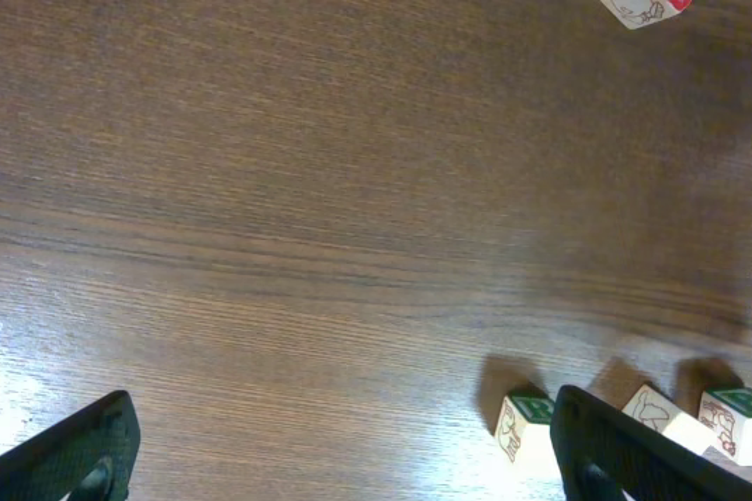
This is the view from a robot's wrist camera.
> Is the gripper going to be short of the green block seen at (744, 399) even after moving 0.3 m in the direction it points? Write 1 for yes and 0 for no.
0
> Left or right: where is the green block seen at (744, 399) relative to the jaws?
right
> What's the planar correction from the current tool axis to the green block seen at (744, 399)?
right: 0.233 m; down: 0.121 m
